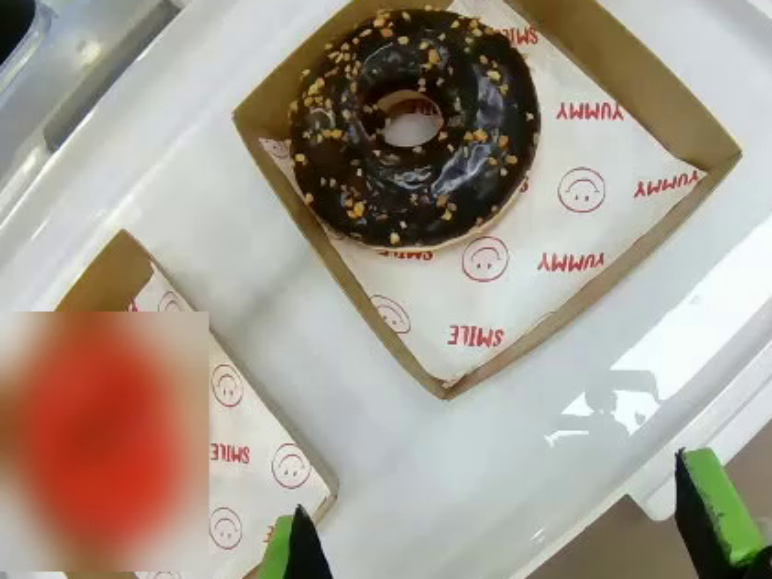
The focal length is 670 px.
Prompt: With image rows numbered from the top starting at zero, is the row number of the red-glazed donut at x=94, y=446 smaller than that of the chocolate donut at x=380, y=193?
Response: No

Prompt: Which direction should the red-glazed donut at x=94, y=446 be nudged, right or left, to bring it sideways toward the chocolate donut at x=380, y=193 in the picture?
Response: Right

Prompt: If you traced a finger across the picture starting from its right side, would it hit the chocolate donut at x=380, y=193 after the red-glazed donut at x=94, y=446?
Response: No

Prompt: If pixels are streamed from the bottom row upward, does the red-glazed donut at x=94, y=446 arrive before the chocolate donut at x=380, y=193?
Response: Yes

